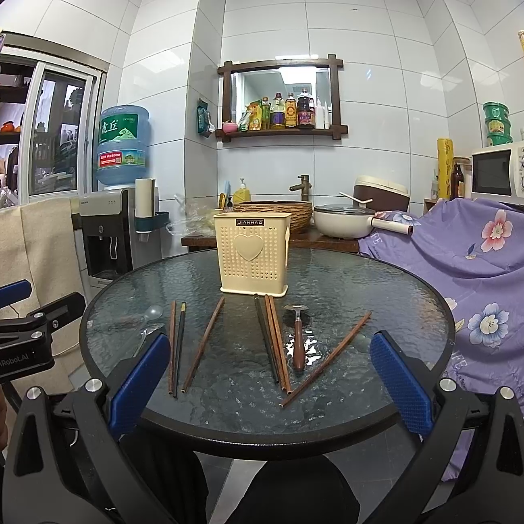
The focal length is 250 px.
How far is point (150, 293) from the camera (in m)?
0.493
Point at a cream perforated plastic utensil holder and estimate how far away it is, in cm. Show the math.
Location: (252, 252)
Edge pixels: (251, 294), (252, 212)
Size in pixels = sqrt((252 - 251)^2 + (294 - 212)^2) = 82 px
Actual size: about 16.1 cm
Distance = focal length * actual size / size in pixels = 250 * 16.1 / 82 = 49.1 cm
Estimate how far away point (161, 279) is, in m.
0.579
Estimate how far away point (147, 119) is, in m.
0.995
